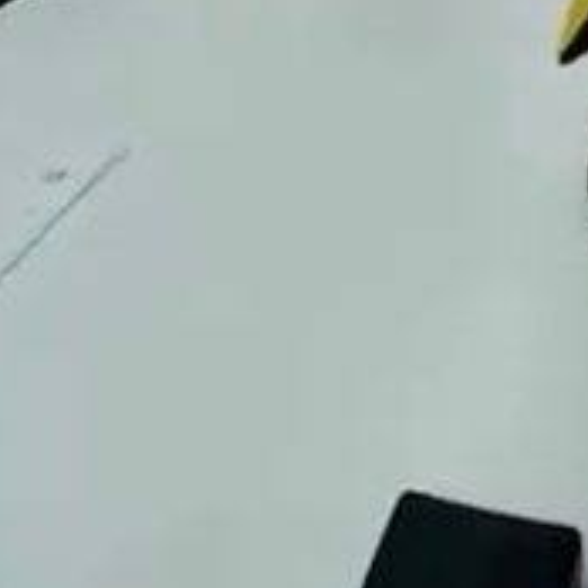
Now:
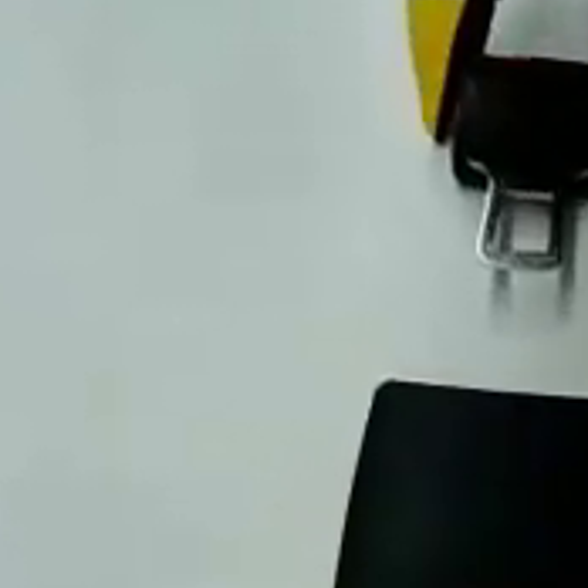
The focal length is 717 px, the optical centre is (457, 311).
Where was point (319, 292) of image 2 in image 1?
[405, 388]
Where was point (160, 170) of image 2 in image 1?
[296, 262]
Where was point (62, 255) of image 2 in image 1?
[208, 321]
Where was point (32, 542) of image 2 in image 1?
[156, 540]
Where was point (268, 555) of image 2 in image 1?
[329, 579]
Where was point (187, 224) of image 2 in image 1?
[312, 314]
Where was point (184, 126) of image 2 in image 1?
[320, 224]
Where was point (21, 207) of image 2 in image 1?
[178, 272]
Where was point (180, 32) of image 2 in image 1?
[328, 129]
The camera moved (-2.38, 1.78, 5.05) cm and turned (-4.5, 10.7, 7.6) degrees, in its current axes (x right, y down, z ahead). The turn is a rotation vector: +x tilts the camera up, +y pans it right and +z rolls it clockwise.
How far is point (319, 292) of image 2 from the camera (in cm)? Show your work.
In image 1: (405, 388)
Lens distortion: small
With the camera's turn undone = (405, 388) rotated by (4.5, -10.7, -7.6) degrees = (275, 348)
Parallax in y = 348 - 292 = 56 px
Pixels from centre = 348 - 311 = 37 px
Depth = (focal length * move down - pixels from centre * move ahead) / parallax = (717 * 1.78 - 37 * 5.05) / 56 = (1276.26 - 186.85) / 56 = 1089.41 / 56 = 19.5 cm
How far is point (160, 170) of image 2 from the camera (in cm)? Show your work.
In image 1: (296, 262)
Lens distortion: too large to triangulate
Estimated depth: about 22.9 cm
